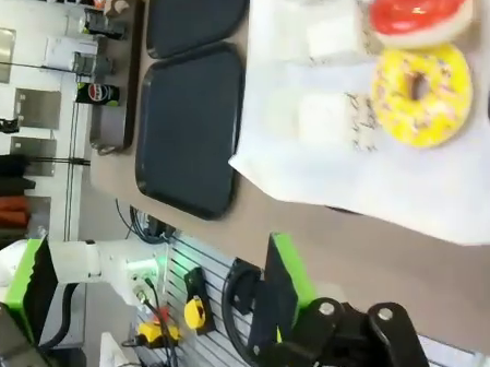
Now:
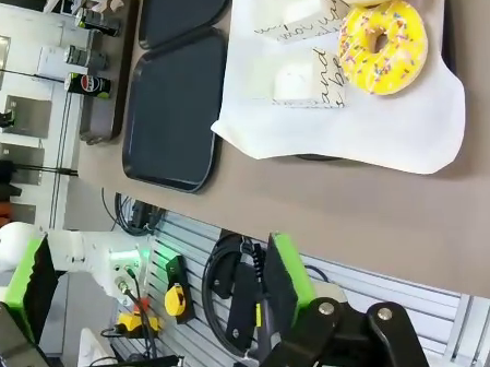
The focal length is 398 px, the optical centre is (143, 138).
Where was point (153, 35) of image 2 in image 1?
[161, 43]
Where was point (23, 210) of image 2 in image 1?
[38, 202]
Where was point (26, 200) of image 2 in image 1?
[41, 192]
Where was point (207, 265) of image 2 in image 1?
[227, 280]
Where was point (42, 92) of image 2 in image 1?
[50, 83]
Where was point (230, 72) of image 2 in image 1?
[250, 103]
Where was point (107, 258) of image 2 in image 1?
[124, 268]
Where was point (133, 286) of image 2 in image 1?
[152, 296]
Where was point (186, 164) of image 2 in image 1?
[203, 189]
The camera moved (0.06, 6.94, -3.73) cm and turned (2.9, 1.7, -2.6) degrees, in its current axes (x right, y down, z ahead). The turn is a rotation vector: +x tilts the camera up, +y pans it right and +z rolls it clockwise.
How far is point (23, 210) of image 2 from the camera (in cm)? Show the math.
Match in image 1: (38, 202)
Lens distortion: too large to triangulate
Depth by eye ≈ 420.4 cm
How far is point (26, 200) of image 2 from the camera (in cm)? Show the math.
Match in image 1: (41, 192)
Lens distortion: small
Without the rotation = (41, 192) rotated by (-2.9, -1.7, 2.6) degrees = (25, 208)
Parallax in y = 208 − 200 = 8 px, too small to triangulate
Depth by eye ≈ 421.4 cm
